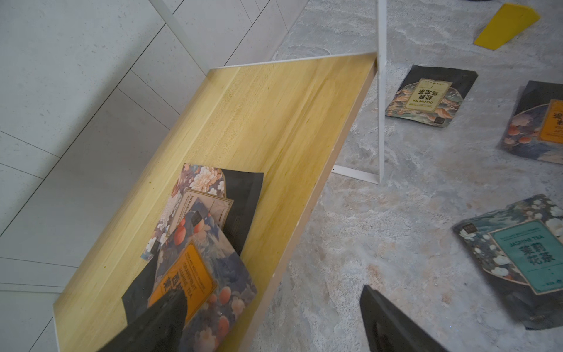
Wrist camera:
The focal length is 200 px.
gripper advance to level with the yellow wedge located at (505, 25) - 25 cm.
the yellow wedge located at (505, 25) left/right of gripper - Right.
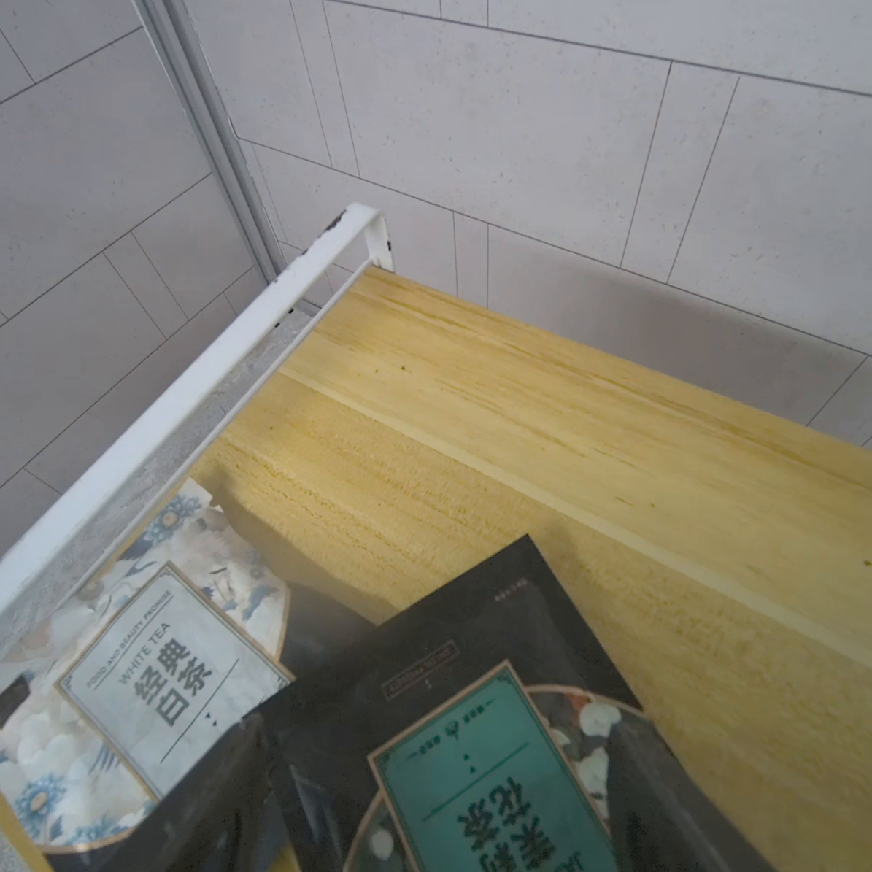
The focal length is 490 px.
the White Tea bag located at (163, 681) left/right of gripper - Left.
